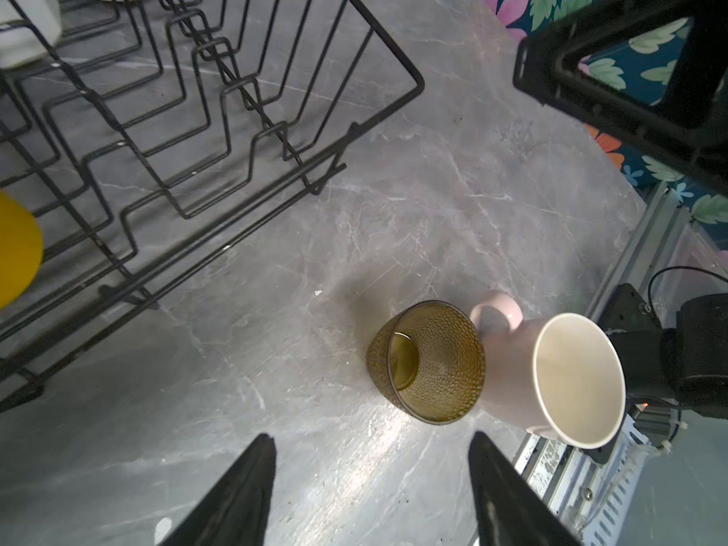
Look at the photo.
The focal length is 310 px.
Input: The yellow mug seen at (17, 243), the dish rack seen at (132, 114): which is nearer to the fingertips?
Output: The yellow mug.
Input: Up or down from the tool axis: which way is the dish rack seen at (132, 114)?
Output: Up.
